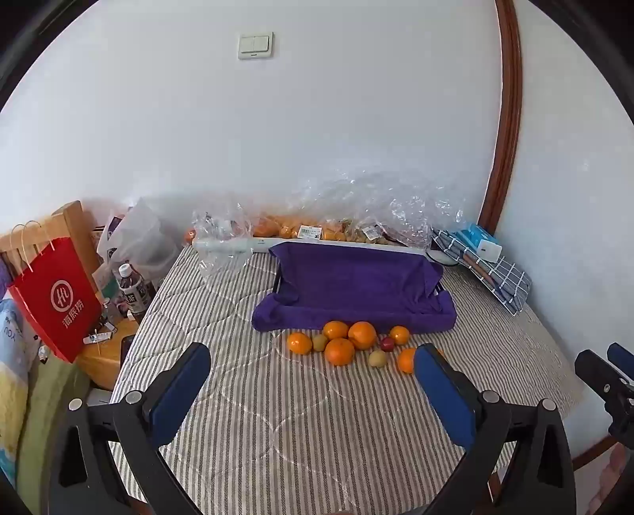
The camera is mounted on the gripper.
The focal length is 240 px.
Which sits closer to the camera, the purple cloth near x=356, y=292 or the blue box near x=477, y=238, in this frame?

Of the purple cloth near x=356, y=292 and the blue box near x=477, y=238, the camera is closer to the purple cloth.

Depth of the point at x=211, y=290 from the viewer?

The point at x=211, y=290 is at a depth of 448mm.

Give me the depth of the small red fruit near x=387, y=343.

From where the picture was taken, the small red fruit near x=387, y=343 is about 351mm away.

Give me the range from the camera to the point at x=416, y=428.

The camera sees the point at x=416, y=428 at a depth of 251mm.

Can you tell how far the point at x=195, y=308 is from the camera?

Seen from the camera, the point at x=195, y=308 lies at a depth of 402mm.

